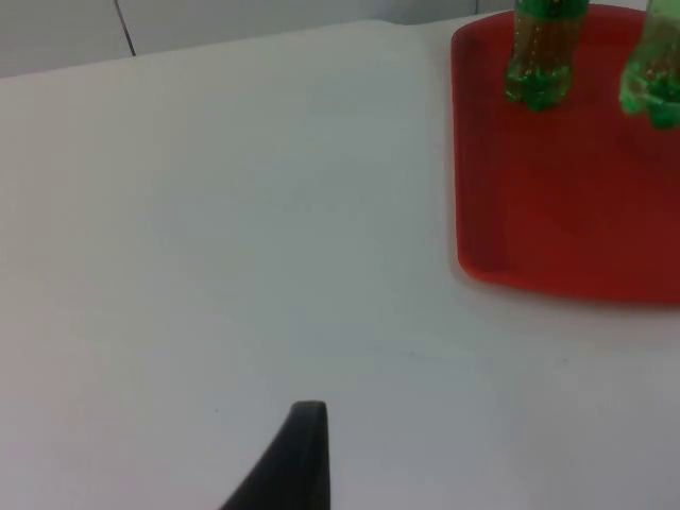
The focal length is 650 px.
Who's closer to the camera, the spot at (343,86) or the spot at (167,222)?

The spot at (167,222), by the look of it.

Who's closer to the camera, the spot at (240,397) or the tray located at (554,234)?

The spot at (240,397), by the look of it.

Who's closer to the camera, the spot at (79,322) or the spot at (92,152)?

The spot at (79,322), by the look of it.

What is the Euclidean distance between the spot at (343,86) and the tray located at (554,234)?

Somewhere around 10.7 in.

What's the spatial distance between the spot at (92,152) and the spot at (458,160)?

About 13.3 in.

